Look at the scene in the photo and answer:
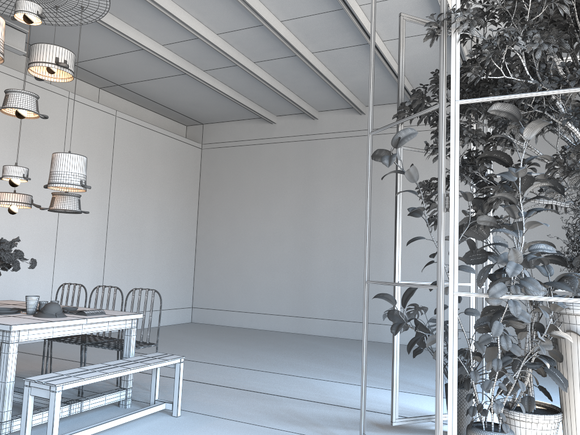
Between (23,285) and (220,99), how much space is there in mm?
4628

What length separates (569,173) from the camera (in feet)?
9.35

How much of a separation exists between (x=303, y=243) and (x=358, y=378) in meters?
4.16

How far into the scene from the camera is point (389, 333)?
347 inches

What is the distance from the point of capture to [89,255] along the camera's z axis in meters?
8.28

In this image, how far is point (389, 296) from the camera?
3317 millimetres

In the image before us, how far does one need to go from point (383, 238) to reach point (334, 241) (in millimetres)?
939

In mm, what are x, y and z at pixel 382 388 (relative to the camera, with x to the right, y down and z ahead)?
(986, 1829, 5379)

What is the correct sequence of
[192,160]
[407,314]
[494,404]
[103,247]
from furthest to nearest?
[192,160]
[103,247]
[407,314]
[494,404]

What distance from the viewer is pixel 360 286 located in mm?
9136

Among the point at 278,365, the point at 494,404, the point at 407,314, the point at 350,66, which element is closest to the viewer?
the point at 494,404

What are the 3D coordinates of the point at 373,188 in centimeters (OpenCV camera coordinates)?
(154, -54, 923)

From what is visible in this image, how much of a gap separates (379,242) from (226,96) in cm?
377

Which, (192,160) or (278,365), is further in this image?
(192,160)

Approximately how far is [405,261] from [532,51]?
6104mm

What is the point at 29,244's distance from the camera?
287 inches

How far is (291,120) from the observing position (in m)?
10.2

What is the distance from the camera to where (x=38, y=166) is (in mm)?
7436

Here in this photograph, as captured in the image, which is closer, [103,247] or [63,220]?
[63,220]

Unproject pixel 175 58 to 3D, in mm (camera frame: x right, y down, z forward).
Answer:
(-1697, -2351, 7432)

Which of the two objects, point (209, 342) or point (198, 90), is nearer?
point (209, 342)

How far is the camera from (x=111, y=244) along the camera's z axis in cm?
871

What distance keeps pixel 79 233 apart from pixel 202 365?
3.37m
